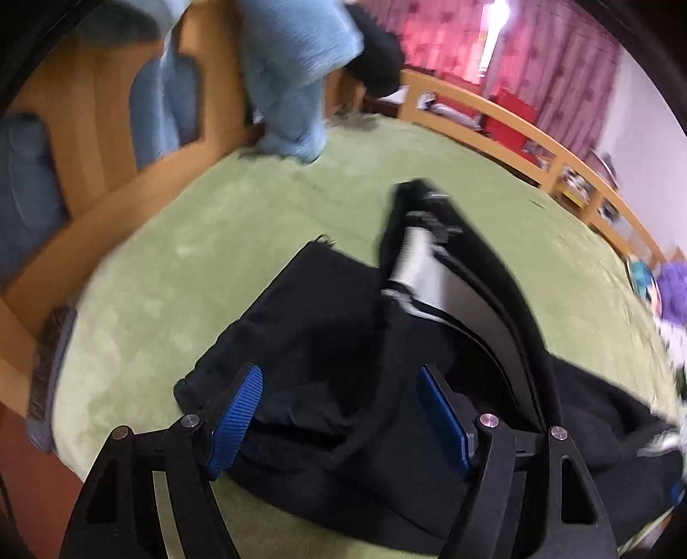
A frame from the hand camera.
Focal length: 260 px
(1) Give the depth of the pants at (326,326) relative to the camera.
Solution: 8.2 inches or so.
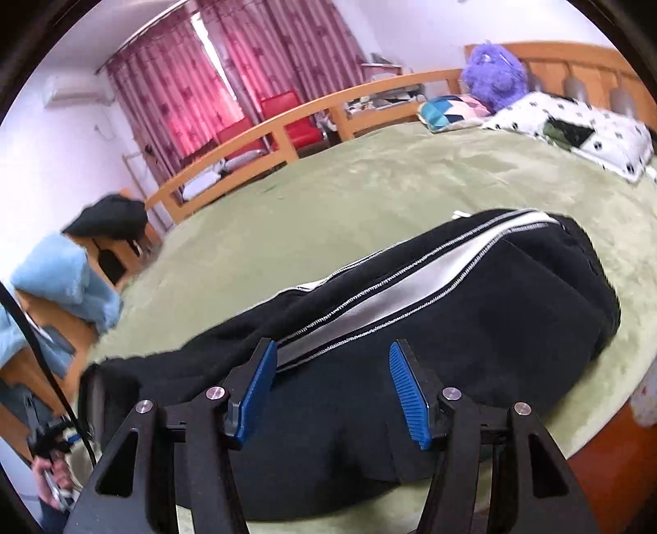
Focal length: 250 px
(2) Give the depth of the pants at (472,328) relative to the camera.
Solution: 7.8 inches or so.
